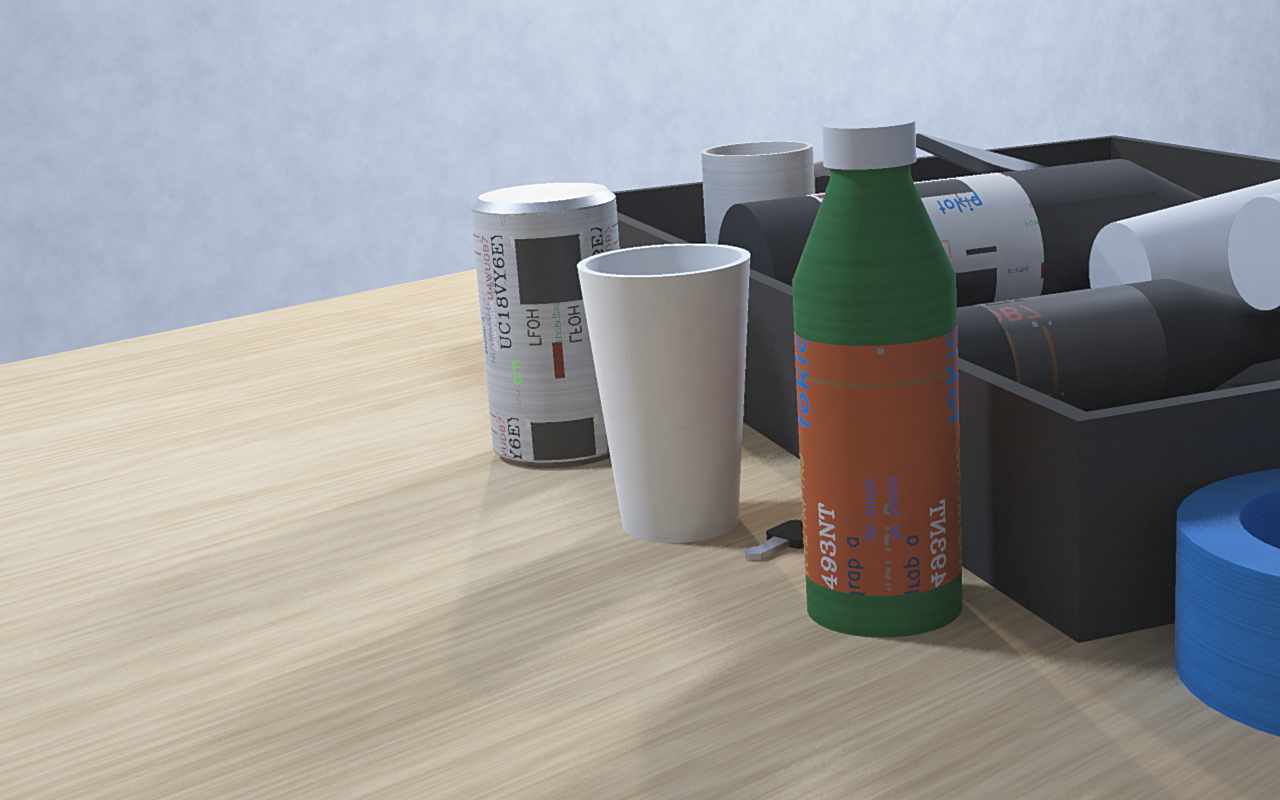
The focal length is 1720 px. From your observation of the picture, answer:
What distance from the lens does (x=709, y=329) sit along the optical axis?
0.648 m

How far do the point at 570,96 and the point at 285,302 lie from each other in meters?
0.681

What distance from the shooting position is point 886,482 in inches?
21.94

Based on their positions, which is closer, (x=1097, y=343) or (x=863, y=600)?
(x=863, y=600)

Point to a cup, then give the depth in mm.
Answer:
(671, 383), 651 mm

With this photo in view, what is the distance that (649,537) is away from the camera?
0.678m

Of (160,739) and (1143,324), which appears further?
(1143,324)

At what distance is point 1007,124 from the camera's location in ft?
12.770

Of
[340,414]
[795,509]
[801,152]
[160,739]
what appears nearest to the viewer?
[160,739]

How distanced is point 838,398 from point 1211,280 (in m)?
0.390

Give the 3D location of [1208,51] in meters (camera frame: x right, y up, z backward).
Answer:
(1.395, 0.855, -4.209)

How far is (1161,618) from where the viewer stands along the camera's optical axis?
1.853ft

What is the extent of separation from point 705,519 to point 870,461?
0.130 meters

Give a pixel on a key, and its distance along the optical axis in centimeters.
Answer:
(778, 540), 66.1 centimeters

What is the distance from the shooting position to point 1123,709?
0.509 m

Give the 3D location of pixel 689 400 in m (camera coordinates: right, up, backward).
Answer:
(0.019, 0.000, -0.655)

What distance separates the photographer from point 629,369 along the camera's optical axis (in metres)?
0.654

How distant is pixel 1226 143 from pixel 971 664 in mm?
4066

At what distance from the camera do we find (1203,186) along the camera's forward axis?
3.617 ft
